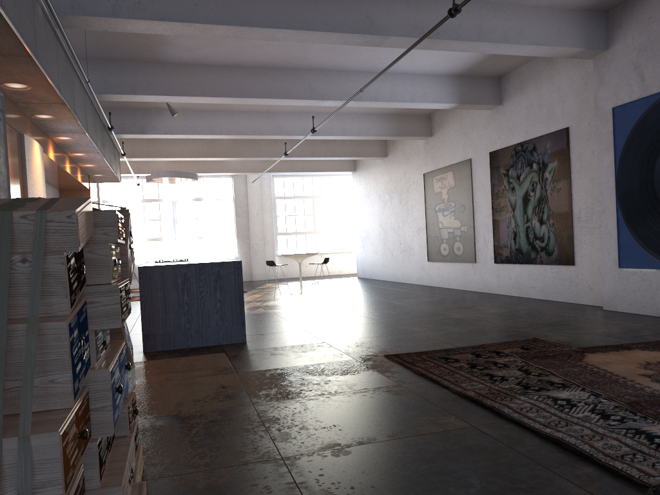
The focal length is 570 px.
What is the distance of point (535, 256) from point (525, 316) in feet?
7.51

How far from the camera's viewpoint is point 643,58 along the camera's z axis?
6995 millimetres

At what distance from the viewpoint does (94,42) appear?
25.1ft

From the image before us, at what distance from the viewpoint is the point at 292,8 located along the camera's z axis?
626cm

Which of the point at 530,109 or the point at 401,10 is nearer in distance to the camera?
the point at 401,10

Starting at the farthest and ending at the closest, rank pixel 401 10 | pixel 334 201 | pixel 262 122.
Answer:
pixel 334 201 > pixel 262 122 > pixel 401 10

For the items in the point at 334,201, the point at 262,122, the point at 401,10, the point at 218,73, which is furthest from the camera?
the point at 334,201

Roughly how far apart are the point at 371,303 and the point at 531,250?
294 centimetres

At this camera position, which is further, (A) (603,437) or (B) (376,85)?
(B) (376,85)

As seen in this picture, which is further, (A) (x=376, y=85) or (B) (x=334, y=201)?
(B) (x=334, y=201)

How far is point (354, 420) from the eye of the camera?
3.49 m

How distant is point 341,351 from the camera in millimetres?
5799

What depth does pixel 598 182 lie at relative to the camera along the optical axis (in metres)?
7.85

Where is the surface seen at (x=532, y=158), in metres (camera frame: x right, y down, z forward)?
(2.99, -1.70, 9.58)

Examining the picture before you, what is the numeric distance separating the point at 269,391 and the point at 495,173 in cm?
763

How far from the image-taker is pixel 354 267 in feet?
71.2

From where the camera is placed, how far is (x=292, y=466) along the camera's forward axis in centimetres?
280

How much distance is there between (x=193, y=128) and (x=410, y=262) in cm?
633

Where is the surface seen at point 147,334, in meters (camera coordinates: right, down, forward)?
(-2.31, 0.83, 6.36)

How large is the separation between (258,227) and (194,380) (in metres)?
15.7

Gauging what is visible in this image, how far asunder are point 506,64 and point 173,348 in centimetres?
702

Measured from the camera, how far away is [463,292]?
37.5 ft

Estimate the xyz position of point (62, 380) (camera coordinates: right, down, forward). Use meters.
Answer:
(-0.80, 0.33, 1.57)
